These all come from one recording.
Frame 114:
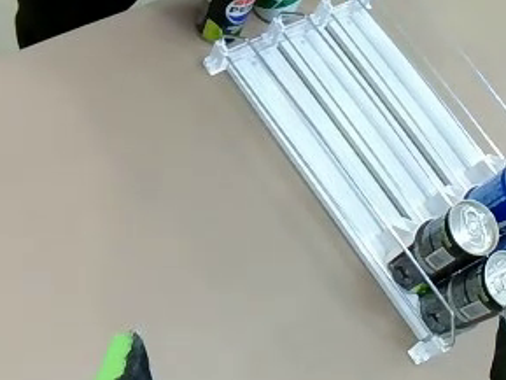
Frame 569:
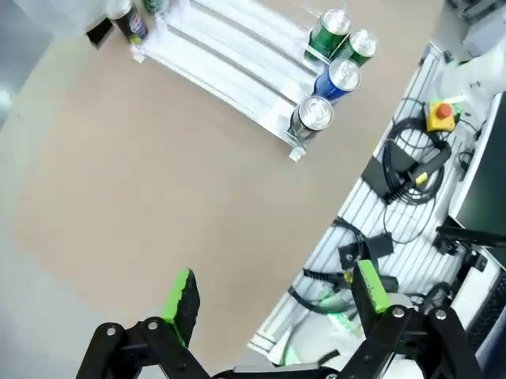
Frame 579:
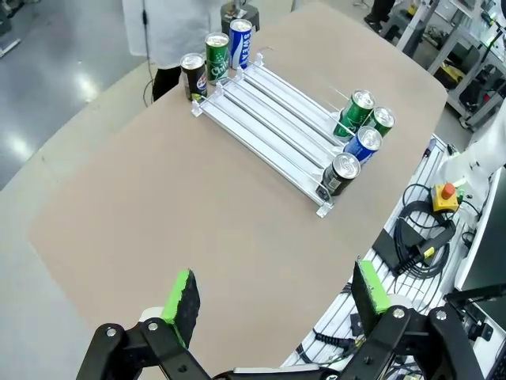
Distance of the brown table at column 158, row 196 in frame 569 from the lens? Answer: 0.513 meters
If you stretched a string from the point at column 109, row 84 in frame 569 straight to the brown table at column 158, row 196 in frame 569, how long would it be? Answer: 0.256 meters
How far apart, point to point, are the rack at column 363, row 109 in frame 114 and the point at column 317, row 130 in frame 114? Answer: 0.068 meters
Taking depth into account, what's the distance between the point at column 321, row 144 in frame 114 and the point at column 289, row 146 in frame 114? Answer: 0.037 meters
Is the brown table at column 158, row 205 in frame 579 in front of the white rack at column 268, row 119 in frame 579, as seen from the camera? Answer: Yes
